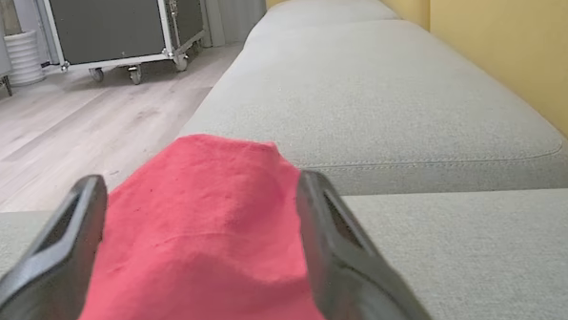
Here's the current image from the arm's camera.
When point (x=378, y=71) and point (x=62, y=51) are compared by camera distance, the farther is point (x=62, y=51).
When point (x=243, y=229) and point (x=223, y=58) are compared by camera distance, the farther is point (x=223, y=58).
When point (x=36, y=55) and point (x=309, y=156) are compared by camera distance, the farther is point (x=36, y=55).
The photo places point (x=203, y=261) at a depth of 0.206 m.
A straight line from point (x=36, y=55) to point (x=62, y=51) would be 0.647 m long.
